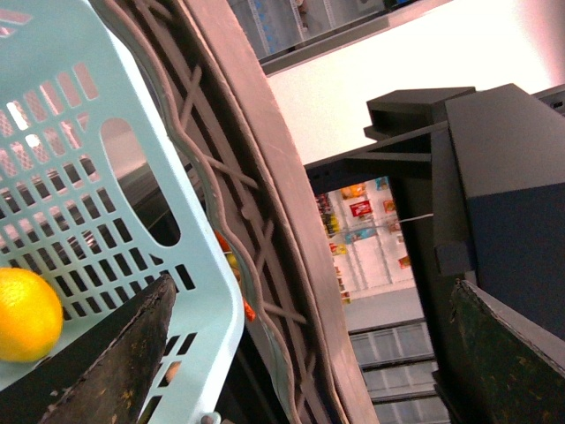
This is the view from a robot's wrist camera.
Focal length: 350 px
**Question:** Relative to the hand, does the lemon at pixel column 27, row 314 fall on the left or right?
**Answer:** Left.

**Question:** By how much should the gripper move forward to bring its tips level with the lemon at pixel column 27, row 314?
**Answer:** 11.3 cm.

